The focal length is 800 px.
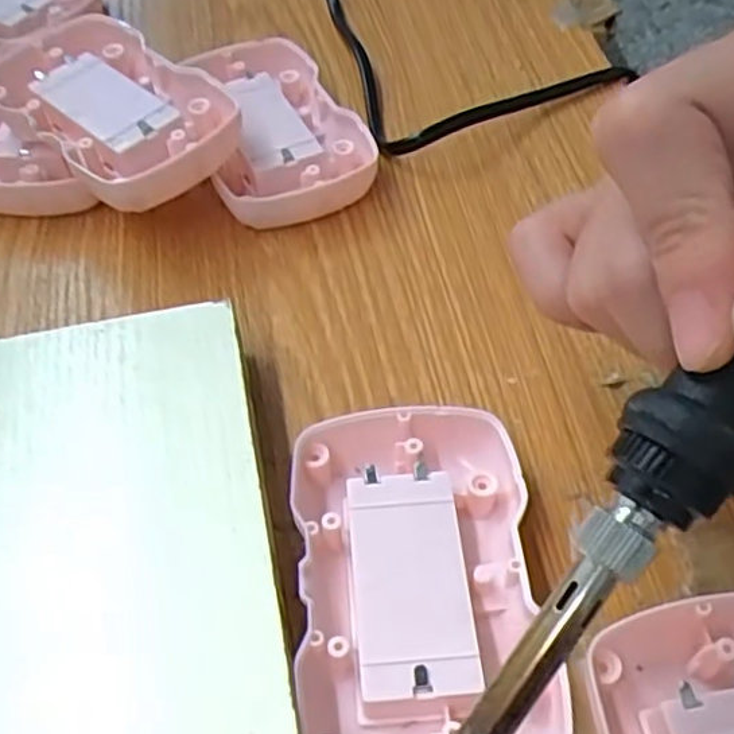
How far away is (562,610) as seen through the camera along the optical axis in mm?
135

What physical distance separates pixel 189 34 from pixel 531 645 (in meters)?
0.314

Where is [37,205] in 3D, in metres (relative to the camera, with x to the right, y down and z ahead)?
(-0.111, -0.054, 0.271)

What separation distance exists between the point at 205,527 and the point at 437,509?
54 millimetres

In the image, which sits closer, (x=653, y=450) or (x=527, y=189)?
(x=653, y=450)

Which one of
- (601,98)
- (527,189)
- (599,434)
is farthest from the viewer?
(601,98)

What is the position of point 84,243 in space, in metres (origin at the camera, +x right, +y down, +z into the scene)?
(-0.095, -0.041, 0.270)

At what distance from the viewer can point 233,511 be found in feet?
0.596

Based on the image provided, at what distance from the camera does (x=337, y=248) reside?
26.6 cm

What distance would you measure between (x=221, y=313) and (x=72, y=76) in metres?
0.115

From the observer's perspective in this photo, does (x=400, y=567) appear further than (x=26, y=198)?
No

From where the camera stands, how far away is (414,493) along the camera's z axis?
0.624 feet

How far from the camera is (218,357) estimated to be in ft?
0.691

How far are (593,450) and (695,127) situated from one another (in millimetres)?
108

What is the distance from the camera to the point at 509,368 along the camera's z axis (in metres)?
0.234

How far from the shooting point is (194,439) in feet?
0.639

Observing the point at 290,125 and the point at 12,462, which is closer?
the point at 12,462

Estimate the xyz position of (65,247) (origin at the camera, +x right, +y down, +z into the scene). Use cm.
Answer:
(-10.1, -4.0, 26.9)

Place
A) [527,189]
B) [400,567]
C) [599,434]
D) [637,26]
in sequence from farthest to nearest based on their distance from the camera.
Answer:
[637,26]
[527,189]
[599,434]
[400,567]

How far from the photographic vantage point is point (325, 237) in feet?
0.883

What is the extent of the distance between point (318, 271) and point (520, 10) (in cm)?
17.5

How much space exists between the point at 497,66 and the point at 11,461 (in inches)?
9.53

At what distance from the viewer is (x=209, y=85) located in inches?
10.47
